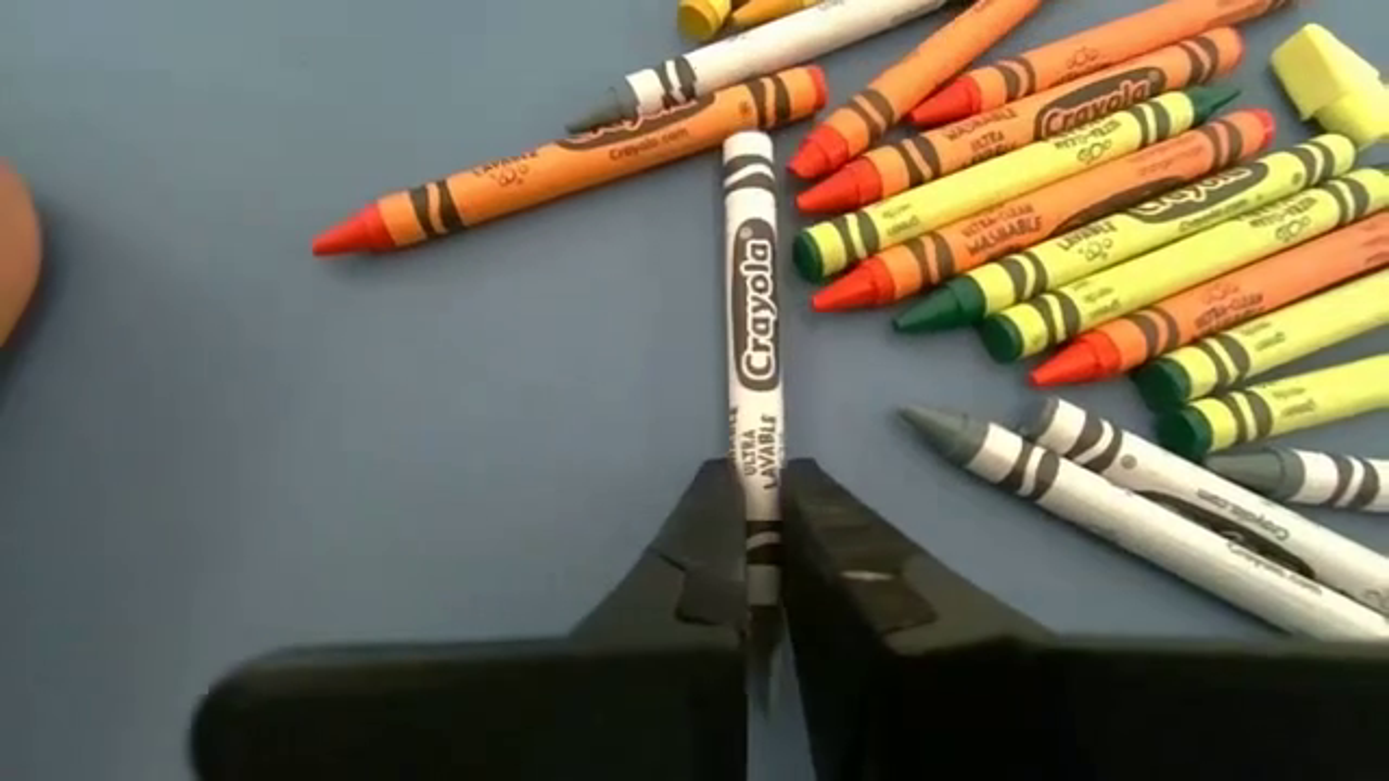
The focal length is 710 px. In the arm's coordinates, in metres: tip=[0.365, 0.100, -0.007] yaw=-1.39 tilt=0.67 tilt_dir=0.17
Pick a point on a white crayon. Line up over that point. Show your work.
White crayon: pixel (752, 283)
Going straight down, the gripper lands at: (764, 507)
Offset right in the image: about -0.002 m
Offset up in the image: about 0.035 m
Image right, in the arm's axes = (cos(yaw), sin(yaw)) = (cos(-1.39), sin(-1.39)) = (0.180, -0.984)
Image up, in the arm's axes = (-sin(yaw), cos(yaw)) = (0.984, 0.180)
Move = offset right * image right + offset up * image up = -0.002 * (0.180, -0.984) + 0.035 * (0.984, 0.180) = (0.034, 0.008) m
Target = tip + move = (0.365, 0.100) + (0.034, 0.008) = (0.399, 0.108) m
Length of the move = sqrt(0.034^2 + 0.008^2) = 0.035 m
Lined up already (within 0.02 m)? 0.035 >= 0.02, so no
